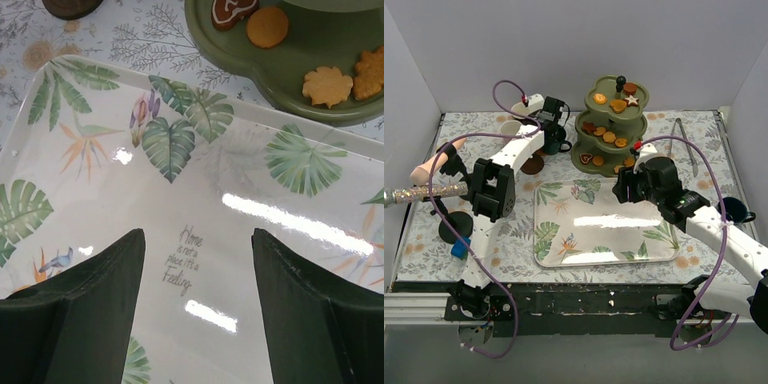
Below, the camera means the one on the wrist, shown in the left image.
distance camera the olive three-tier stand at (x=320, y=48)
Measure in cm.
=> 29.9 cm
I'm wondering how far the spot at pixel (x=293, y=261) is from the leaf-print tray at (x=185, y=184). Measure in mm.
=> 215 mm
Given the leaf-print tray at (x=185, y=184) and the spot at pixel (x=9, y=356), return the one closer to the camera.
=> the spot at pixel (x=9, y=356)
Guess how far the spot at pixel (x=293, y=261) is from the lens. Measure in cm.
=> 10.0 cm
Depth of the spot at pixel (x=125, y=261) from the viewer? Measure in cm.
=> 11.1 cm
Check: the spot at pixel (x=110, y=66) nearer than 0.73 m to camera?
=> yes
